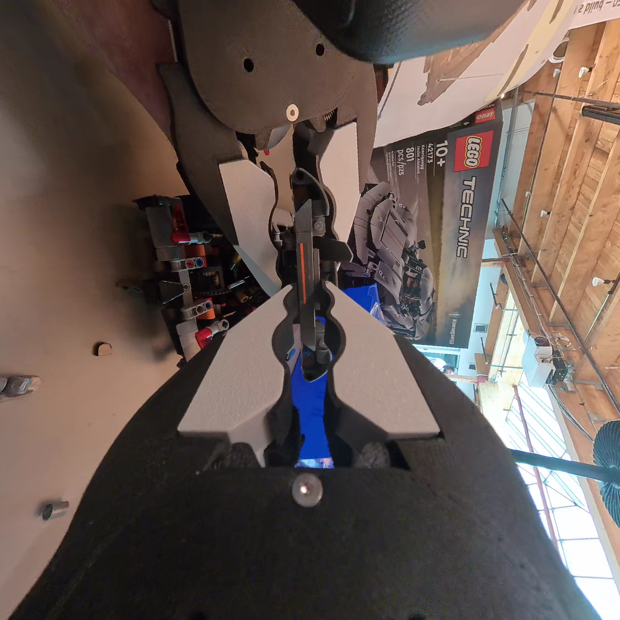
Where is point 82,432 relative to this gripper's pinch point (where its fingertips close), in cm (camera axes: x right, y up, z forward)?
(-13.6, -8.8, 0.3)

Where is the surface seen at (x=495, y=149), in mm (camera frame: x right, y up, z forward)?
(232, 200, 324)

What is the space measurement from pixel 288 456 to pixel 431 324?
0.383 m

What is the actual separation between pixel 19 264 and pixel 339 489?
180mm

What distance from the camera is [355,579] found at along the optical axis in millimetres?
39

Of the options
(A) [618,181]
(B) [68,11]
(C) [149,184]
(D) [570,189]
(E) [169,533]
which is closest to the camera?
(E) [169,533]

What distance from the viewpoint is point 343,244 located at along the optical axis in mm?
149

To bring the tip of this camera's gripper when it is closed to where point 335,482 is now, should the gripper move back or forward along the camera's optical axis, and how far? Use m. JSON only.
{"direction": "back", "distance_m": 0.102}

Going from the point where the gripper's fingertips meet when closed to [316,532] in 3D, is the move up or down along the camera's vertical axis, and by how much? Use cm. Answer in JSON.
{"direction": "down", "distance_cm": 5.2}

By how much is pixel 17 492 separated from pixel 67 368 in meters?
0.062

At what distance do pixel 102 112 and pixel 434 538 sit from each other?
24.8 cm

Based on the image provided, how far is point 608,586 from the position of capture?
3.549m

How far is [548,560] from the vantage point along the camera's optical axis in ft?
0.145

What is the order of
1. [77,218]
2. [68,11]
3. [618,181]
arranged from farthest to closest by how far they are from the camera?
[618,181] > [77,218] > [68,11]

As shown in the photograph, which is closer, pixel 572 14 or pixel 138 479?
pixel 138 479

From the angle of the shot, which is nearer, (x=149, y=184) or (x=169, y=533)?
(x=169, y=533)

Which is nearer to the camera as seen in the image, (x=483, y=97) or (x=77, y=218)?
(x=77, y=218)

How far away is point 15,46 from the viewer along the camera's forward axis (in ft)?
0.415

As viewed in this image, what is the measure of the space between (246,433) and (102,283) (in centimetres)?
15.8

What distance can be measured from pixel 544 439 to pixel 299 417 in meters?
6.368

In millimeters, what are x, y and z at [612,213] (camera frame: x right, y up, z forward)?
(4072, 1302, 3503)

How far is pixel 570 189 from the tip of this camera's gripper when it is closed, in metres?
6.566

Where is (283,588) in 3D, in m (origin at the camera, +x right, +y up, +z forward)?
(-0.004, -0.041, 0.038)

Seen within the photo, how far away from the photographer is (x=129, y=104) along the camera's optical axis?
17.5cm

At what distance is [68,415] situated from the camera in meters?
0.149

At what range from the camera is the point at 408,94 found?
0.230 meters

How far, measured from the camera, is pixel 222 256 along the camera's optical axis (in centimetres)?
19.5
